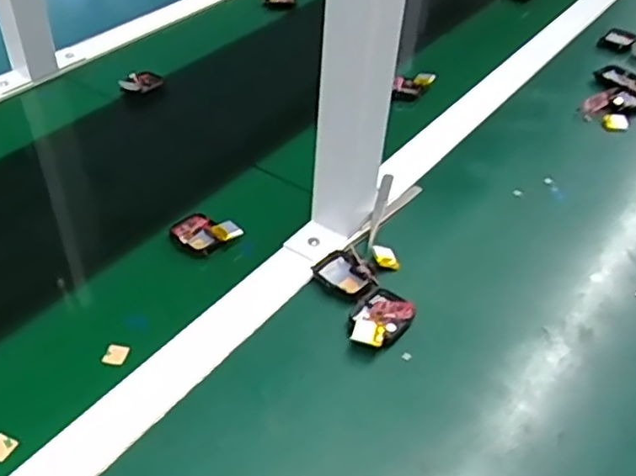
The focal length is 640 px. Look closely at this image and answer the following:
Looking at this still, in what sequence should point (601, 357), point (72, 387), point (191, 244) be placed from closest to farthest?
point (72, 387)
point (601, 357)
point (191, 244)

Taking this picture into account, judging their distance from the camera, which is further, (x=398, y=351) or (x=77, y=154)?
(x=77, y=154)

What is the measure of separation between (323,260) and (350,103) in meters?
0.124

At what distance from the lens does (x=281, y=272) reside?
511 millimetres

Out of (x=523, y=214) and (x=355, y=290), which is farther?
(x=523, y=214)

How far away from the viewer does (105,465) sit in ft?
1.252

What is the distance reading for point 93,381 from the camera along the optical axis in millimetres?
430

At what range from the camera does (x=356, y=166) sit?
517 mm

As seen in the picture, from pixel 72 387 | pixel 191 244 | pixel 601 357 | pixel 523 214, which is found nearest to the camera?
pixel 72 387

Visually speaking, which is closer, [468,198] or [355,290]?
[355,290]

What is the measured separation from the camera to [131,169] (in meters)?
0.797

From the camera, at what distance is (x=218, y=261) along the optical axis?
52.4cm

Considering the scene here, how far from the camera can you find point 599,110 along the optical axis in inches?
27.60

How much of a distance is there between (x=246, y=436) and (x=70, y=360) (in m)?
0.139

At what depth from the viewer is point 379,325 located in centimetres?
46.0

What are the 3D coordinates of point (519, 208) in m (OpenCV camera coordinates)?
(0.178, -0.026, 0.593)

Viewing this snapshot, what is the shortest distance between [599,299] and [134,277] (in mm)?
361

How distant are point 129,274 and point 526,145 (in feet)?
1.319

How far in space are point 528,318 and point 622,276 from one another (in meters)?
0.093

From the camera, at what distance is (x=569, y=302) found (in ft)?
1.682

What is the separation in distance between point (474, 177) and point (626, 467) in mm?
282

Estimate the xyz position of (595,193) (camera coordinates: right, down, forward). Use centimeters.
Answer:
(25.1, -4.0, 61.4)

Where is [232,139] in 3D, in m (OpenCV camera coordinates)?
(-0.103, -0.118, 0.766)
